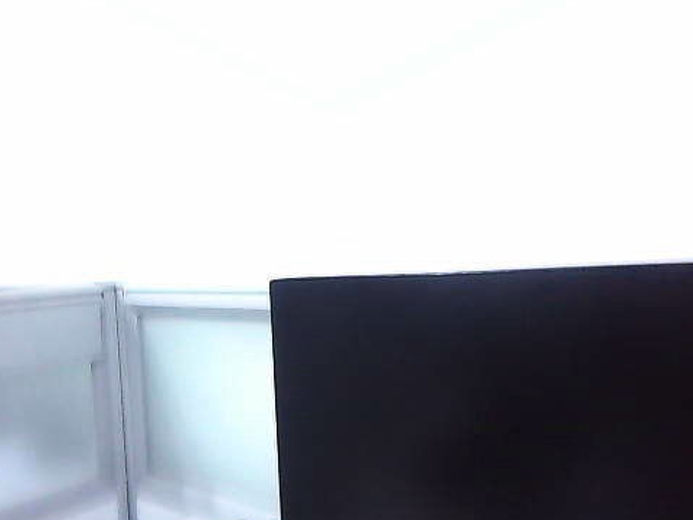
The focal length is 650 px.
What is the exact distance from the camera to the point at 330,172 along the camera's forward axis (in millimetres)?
721

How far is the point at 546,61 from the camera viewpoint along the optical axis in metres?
0.584

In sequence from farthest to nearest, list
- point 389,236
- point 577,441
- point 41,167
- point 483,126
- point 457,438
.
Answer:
point 41,167 → point 389,236 → point 483,126 → point 457,438 → point 577,441

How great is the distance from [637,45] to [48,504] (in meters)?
0.855

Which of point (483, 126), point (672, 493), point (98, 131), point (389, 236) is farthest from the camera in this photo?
point (98, 131)

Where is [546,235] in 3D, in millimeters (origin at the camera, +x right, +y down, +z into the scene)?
(177, -21, 591)

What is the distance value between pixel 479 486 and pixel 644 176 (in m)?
0.294

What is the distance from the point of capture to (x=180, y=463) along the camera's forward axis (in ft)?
2.970

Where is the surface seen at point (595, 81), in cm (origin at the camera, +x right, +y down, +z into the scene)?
(20.7, -14.8, 56.2)

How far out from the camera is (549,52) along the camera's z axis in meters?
0.581

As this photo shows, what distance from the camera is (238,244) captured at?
0.804 metres

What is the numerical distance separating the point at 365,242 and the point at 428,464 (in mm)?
311

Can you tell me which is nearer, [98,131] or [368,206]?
[368,206]

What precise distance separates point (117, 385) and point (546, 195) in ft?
2.116

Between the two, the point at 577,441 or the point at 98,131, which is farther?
the point at 98,131

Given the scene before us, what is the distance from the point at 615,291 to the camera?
36.1 cm

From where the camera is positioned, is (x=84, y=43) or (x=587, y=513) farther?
(x=84, y=43)

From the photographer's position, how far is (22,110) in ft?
3.436

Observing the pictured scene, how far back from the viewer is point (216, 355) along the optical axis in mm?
843

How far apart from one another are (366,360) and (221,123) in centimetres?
45.5

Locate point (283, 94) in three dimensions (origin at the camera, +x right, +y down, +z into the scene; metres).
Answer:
(-0.072, -0.188, 0.750)

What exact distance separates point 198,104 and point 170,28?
0.109 m

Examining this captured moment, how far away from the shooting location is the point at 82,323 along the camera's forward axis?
0.893m
